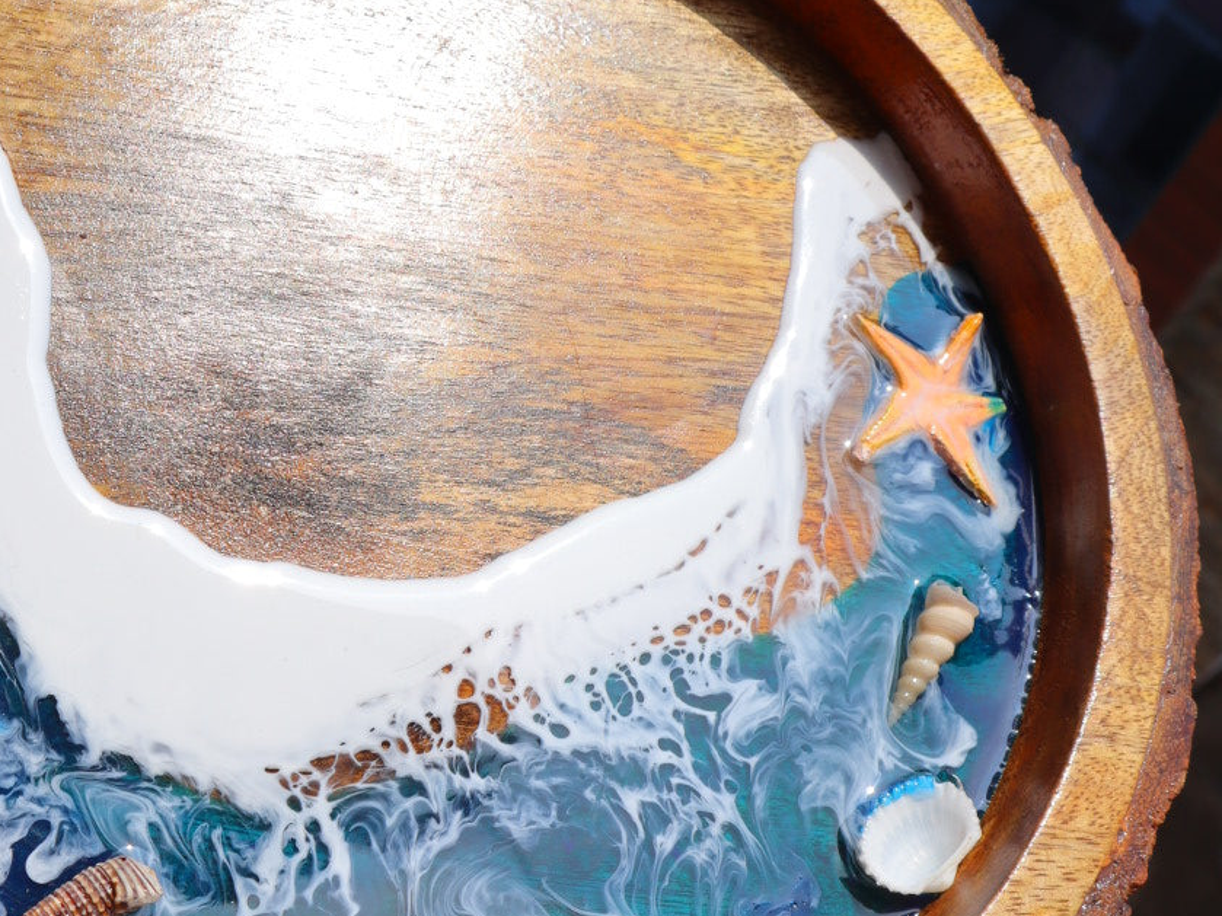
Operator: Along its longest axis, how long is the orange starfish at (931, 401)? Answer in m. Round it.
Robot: Approximately 0.05 meters
